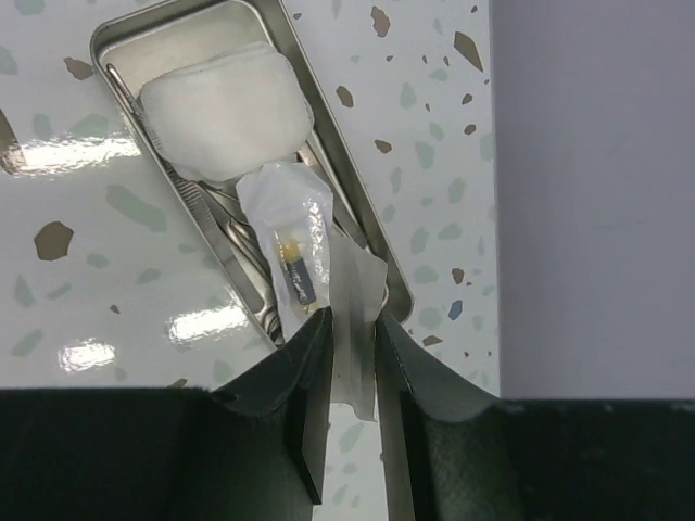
[request] How much distance separates the camera from the tray at [184, 32], in mm? Digits only.
[reply] 206
[request] Tell me how far into the scene the spot at pixel [253, 205] sits, measured from the camera. Use mm. Digits only.
[reply] 214
[request] Which is nearer in depth, the spot at pixel [348, 494] or the spot at pixel [20, 264]?
[reply] spot at pixel [20, 264]
[request] What distance is there between the spot at pixel [20, 264] and the tray at [184, 32], in mm? Digits only.
[reply] 134
[request] I want to know how far the spot at pixel [130, 140] is from the camera. Use mm. Digits only.
[reply] 204
[request] What distance separates the spot at pixel [280, 59] from the camera, in mm? Digits only.
[reply] 195
[request] So how far away from us is the spot at pixel [500, 38] in this picture, in mm? Digits only.
[reply] 312
